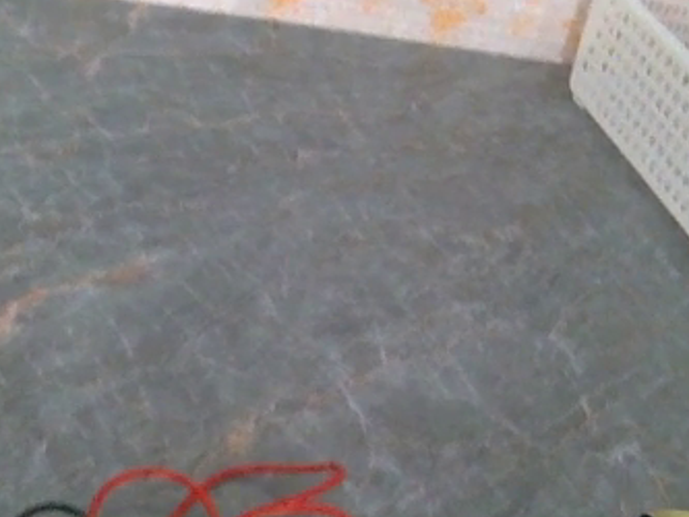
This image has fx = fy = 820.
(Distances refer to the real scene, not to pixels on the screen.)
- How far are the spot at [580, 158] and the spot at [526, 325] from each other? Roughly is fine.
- 21 centimetres
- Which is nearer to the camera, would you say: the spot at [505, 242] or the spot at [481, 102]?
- the spot at [505, 242]
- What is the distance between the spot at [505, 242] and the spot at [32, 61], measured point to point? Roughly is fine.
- 31 centimetres
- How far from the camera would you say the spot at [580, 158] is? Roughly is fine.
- 63 centimetres
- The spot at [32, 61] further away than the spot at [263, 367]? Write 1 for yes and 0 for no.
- 1
